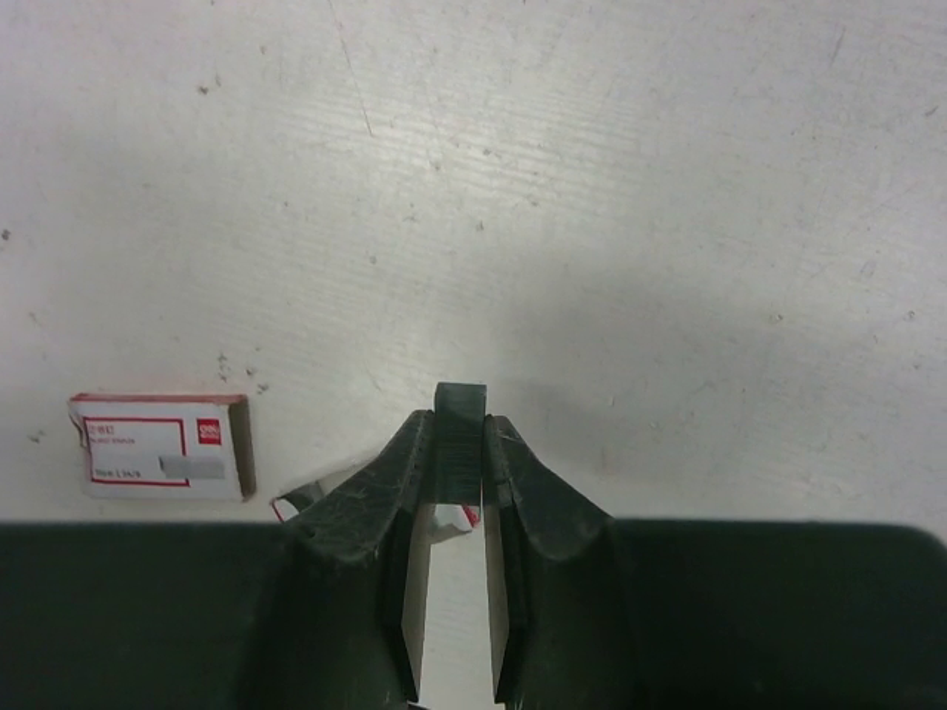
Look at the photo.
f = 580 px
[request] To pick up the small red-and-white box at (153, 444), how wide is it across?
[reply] 40 mm.
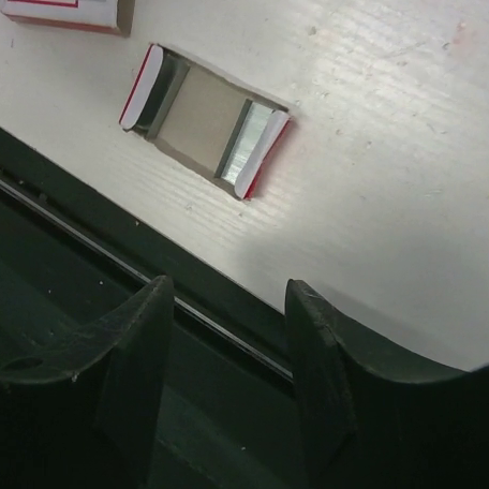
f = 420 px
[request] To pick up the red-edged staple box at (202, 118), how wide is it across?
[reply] 40 mm.
